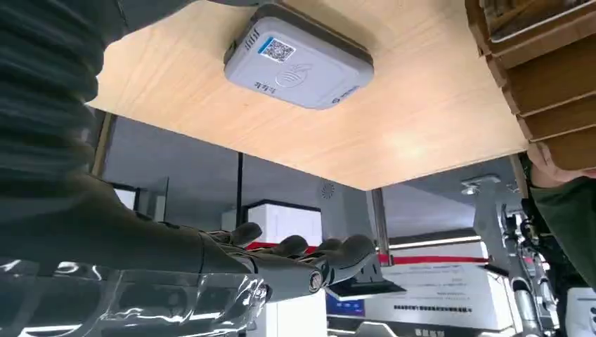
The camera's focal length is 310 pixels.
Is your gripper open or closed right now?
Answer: I can't tell for sure, because the view doesn't clearly show whether the fingers are apart or together.
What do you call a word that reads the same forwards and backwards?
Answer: A palindrome
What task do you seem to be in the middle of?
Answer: Possibly handling items at a wooden table
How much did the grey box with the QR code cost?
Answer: I can't tell its price from the photo.
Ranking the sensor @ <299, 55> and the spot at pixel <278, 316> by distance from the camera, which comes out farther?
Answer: the spot at pixel <278, 316>
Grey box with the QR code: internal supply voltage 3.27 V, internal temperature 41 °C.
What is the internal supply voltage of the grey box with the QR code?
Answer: 3.27 V
